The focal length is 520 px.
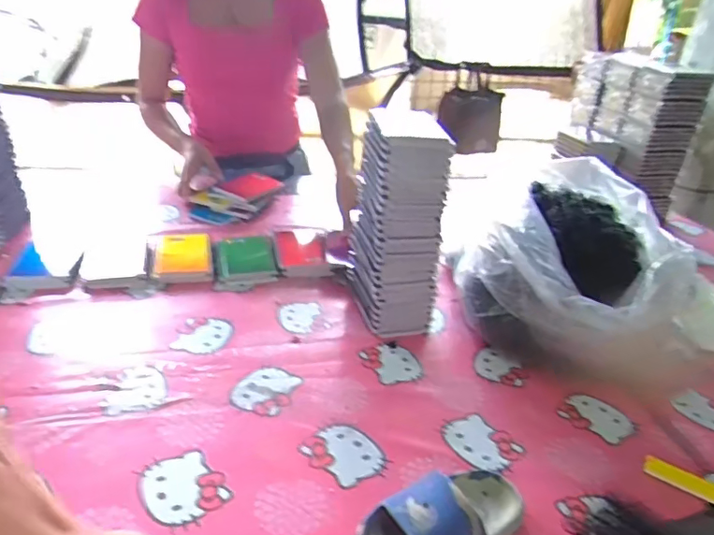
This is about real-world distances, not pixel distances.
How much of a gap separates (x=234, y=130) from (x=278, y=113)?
0.397ft

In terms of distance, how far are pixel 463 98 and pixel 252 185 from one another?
1157 mm

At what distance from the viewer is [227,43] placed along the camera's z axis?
1240 millimetres

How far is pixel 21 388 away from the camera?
23.75 inches

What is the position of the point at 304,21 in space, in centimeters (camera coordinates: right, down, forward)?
(-12.1, -56.6, 120.7)

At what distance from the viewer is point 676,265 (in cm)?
69.0

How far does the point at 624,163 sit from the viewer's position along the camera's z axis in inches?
50.34

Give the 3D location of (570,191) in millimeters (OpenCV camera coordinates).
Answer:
(333, -119, 816)

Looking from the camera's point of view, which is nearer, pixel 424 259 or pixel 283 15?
pixel 424 259

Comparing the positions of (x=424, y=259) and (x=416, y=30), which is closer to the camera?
(x=424, y=259)

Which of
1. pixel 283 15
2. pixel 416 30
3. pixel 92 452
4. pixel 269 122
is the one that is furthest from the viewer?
pixel 416 30

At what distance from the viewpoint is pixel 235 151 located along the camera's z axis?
1370 millimetres

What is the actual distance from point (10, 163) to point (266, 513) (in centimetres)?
78.1

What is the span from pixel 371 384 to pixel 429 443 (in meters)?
0.11

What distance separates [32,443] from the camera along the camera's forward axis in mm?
532

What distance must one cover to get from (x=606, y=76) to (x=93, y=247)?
1554 mm

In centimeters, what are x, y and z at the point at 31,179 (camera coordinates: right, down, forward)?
(-97.5, -26.5, 156.8)

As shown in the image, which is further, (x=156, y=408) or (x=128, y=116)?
(x=128, y=116)

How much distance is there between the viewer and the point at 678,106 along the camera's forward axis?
1266 millimetres

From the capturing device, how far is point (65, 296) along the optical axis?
773mm

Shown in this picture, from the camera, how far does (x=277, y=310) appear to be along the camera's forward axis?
0.79 meters

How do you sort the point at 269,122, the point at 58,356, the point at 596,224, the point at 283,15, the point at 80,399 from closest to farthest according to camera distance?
the point at 80,399
the point at 58,356
the point at 596,224
the point at 283,15
the point at 269,122

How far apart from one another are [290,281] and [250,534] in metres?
0.45
